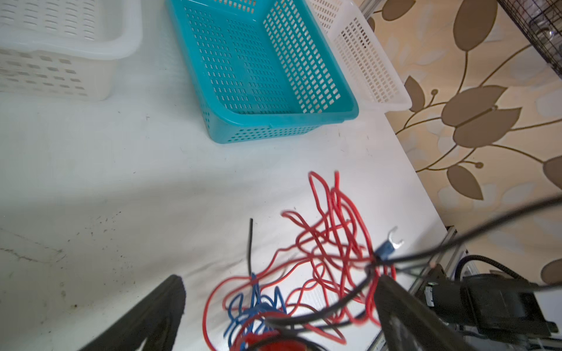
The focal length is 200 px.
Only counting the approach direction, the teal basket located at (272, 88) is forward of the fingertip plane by 14.3 in.
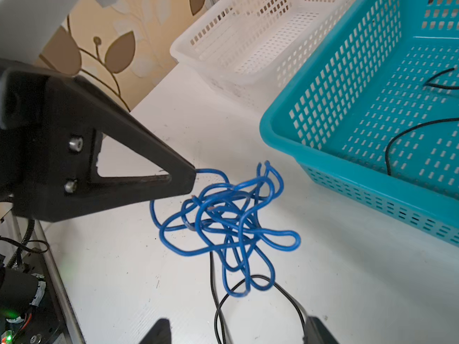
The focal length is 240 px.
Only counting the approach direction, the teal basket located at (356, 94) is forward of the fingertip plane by 11.8 in.
